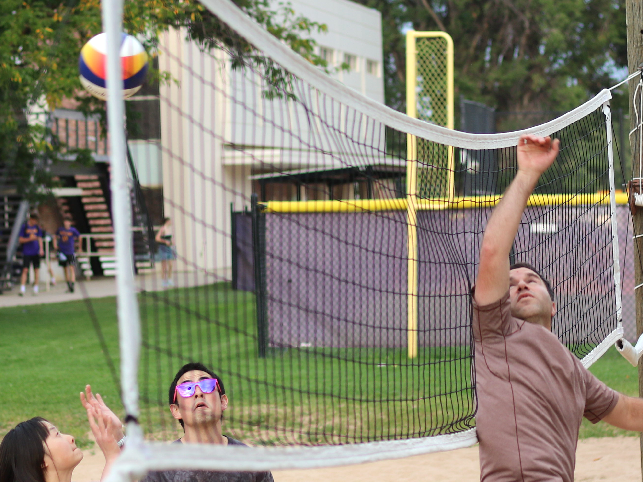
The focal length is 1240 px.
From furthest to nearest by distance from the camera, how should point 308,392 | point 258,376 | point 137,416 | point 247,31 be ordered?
point 258,376 → point 308,392 → point 247,31 → point 137,416

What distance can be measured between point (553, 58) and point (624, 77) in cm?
327

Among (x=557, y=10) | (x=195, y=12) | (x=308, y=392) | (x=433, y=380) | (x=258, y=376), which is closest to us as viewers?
(x=308, y=392)

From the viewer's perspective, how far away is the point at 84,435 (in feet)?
31.9

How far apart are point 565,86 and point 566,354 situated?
95.9 ft

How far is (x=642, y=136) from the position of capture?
554cm

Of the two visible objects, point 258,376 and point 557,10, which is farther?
point 557,10

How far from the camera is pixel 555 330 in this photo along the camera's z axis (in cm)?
881

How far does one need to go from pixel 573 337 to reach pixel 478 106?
9.61m

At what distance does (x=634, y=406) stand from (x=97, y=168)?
2831cm

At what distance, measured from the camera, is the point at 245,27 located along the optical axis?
279 centimetres

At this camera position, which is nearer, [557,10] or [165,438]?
[165,438]

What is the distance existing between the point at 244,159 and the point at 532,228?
691 inches

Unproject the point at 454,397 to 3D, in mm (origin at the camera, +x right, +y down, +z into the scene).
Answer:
(703, 825, 6640)

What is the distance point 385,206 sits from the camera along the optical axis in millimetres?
9037

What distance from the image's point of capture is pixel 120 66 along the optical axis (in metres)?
2.02

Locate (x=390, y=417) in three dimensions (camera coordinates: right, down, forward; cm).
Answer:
(40, 103, 731)

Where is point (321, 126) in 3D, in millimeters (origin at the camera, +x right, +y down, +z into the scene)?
(-1, -532, 5736)

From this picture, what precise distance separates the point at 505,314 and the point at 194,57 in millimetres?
22818

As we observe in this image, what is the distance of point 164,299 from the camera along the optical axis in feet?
9.82

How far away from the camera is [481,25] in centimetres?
3316

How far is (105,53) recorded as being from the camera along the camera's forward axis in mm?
1998

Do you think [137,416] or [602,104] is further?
[602,104]
